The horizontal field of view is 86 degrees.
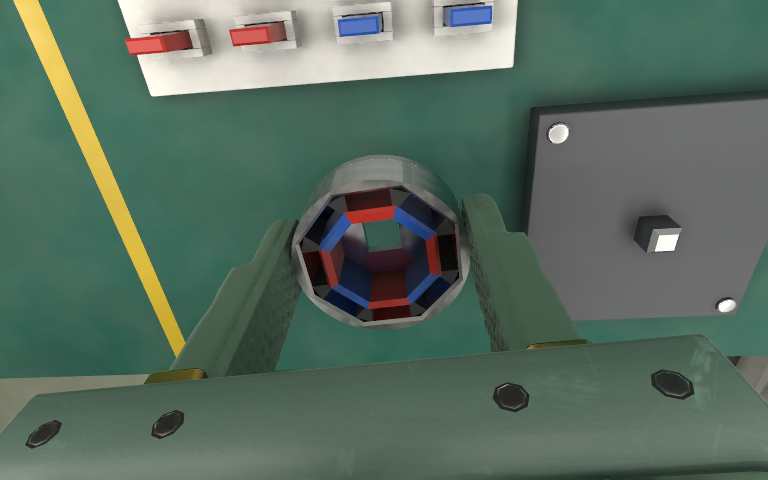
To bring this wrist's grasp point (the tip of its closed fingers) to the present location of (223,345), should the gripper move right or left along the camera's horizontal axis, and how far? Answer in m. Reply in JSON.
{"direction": "left", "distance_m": 0.036}

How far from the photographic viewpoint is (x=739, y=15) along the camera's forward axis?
0.523 feet

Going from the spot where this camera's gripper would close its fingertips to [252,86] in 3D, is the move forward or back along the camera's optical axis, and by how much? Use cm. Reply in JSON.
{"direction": "forward", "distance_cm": 1.9}

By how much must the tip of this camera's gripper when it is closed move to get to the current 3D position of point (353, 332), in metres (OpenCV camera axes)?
(-0.017, 0.058, 0.095)

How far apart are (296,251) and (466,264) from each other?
0.181 feet

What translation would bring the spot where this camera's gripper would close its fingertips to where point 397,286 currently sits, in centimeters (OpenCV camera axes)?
(0.5, 2.0, -0.4)

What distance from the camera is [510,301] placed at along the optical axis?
9.2 cm

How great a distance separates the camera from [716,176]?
0.177 metres

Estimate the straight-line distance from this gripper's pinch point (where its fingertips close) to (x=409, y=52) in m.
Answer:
0.072

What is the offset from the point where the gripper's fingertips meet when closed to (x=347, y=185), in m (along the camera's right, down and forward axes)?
(-0.010, -0.013, -0.030)

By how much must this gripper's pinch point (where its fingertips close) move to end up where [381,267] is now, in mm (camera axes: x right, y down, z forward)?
(0, 14, 6)

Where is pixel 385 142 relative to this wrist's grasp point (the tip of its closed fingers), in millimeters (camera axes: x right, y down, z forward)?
(1, -41, 37)

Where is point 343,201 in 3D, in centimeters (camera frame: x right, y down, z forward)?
(-1.2, -1.2, 12.6)

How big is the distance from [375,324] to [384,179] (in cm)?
5.6

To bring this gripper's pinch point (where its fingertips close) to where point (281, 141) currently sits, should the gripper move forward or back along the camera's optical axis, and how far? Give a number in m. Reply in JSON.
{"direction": "forward", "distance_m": 0.038}

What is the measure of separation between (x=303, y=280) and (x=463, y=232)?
2.18 inches

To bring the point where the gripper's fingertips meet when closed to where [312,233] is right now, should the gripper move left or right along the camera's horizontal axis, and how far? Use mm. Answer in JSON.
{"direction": "left", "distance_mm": 23}

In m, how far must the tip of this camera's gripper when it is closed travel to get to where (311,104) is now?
0.070

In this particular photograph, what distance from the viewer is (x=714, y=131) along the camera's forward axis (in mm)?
168

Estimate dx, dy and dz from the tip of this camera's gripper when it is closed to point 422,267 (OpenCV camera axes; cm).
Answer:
(1.4, 1.3, -0.8)
